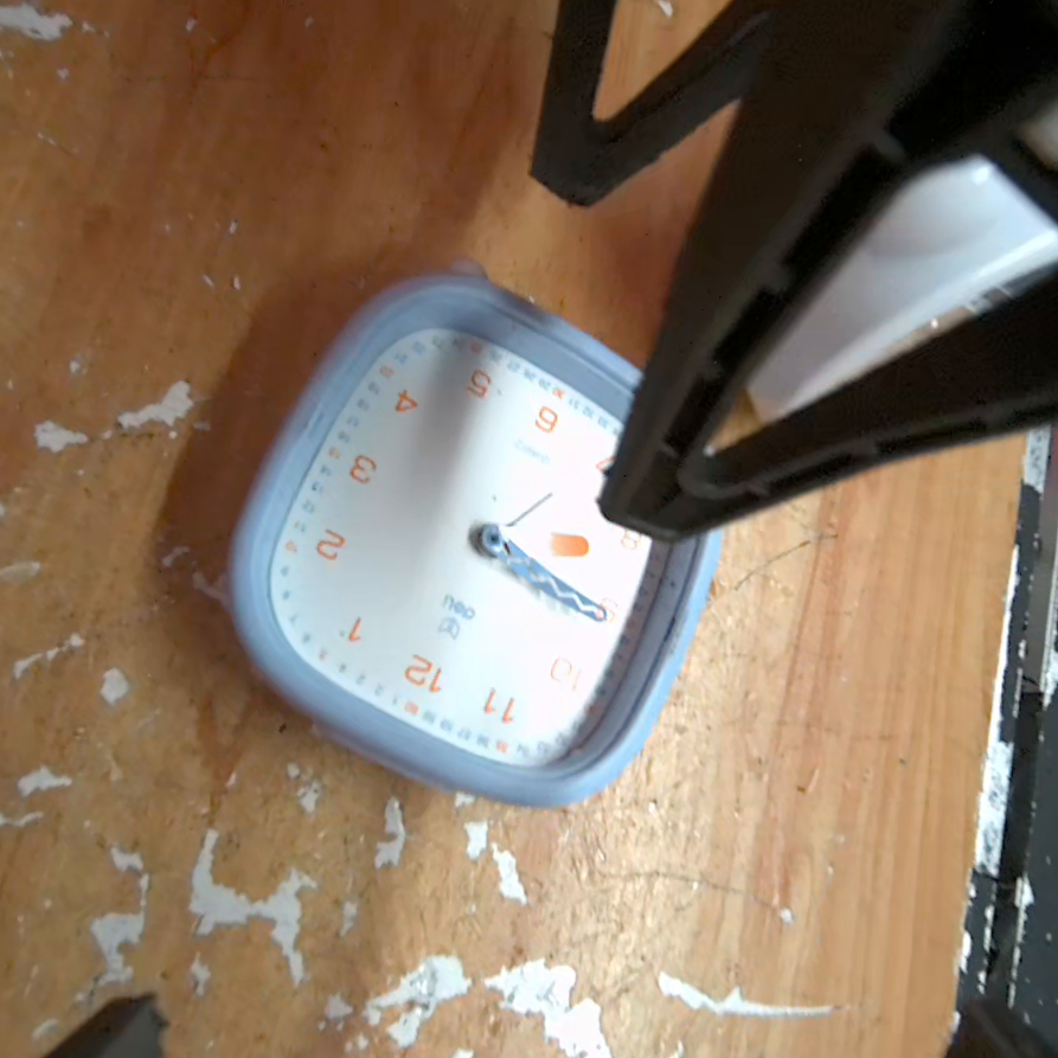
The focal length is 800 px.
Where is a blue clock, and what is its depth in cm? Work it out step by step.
Position in the image: (456, 619)
Endpoints: (371, 757), (595, 340)
Span in pixels = sqrt((595 - 371)^2 + (757 - 340)^2) = 473 px
True span ≈ 9.7 cm
Distance = focal length * true span / span in pixels = 800 * 9.7 / 473 = 16.4 cm
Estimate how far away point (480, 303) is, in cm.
17.0
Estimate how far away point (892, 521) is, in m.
0.233
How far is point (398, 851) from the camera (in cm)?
18.2
